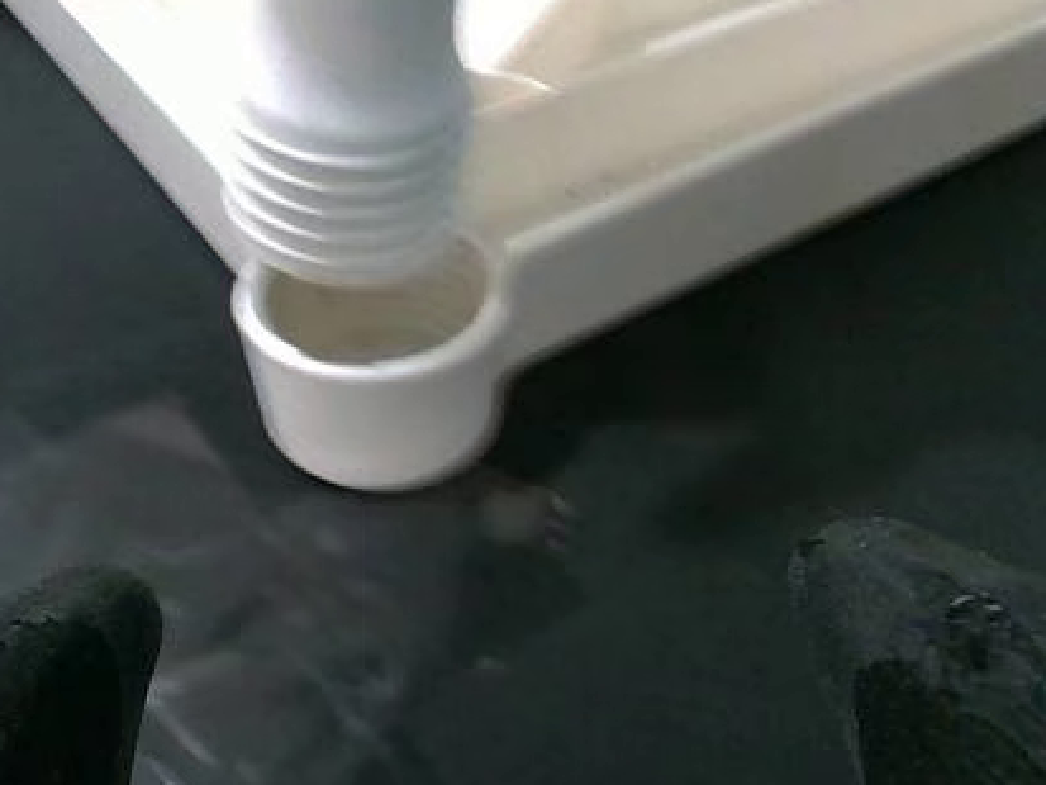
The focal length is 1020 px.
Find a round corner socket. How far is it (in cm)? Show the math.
Pixel: (378, 378)
Opposite edges: (255, 386), (502, 357)
Size in pixels = √((502 - 255)² + (386 - 357)²) = 249 px
Physical size ≈ 4.9 cm
Distance from the camera = focal length · physical size / size in pixels = 1020 · 4.9 / 249 = 20.1 cm
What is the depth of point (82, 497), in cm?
20.9
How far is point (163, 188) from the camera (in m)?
0.277
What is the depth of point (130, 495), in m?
0.209
